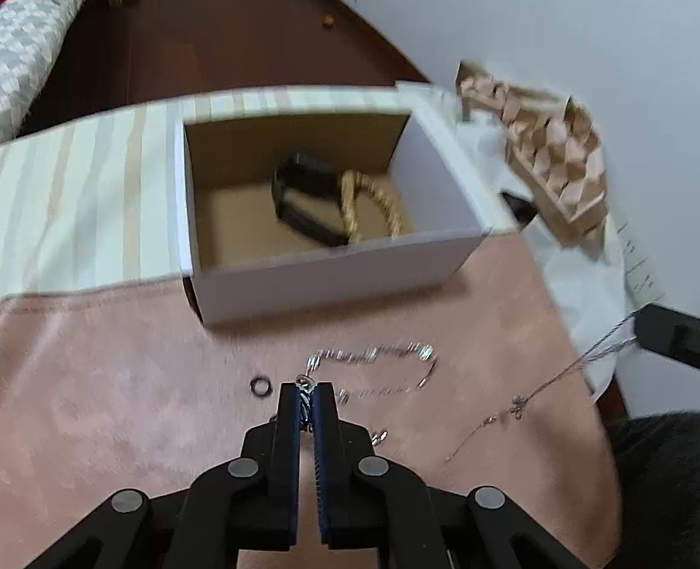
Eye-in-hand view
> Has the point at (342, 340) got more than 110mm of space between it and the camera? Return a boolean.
true
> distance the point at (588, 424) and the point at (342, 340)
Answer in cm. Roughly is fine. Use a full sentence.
The straight-line distance between the point at (588, 424) and the point at (342, 340) is 23cm.
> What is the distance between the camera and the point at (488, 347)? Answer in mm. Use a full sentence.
From the viewpoint of this photo, the point at (488, 347) is 269mm away.
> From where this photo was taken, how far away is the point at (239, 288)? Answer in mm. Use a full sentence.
The distance from the camera to the point at (239, 288) is 191mm.
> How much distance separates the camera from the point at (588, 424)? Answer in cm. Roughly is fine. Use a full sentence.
The camera is separated from the point at (588, 424) by 26cm.
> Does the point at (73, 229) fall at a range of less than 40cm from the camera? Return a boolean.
true
